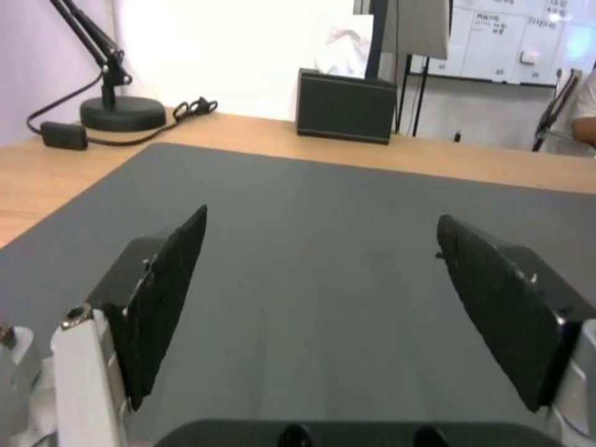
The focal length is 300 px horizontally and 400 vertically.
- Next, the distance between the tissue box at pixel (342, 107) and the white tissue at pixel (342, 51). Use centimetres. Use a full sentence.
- The segment joining the tissue box at pixel (342, 107) and the white tissue at pixel (342, 51) has a length of 10.1 centimetres.
